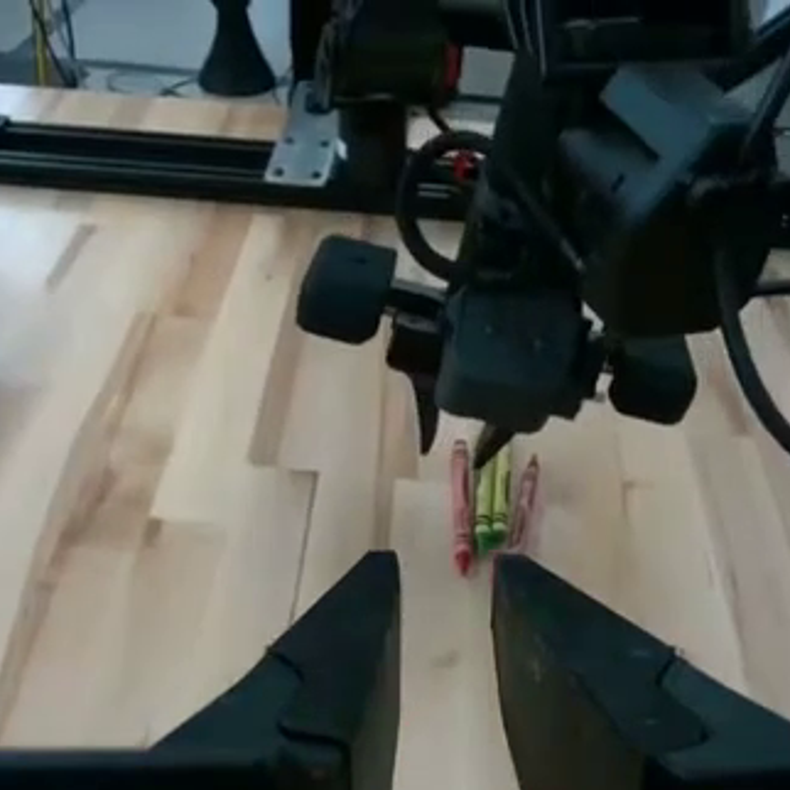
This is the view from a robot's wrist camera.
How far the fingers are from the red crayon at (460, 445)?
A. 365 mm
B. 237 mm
A
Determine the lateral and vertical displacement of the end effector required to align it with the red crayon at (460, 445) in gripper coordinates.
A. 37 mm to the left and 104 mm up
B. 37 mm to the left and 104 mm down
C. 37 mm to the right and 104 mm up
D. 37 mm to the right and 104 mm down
D
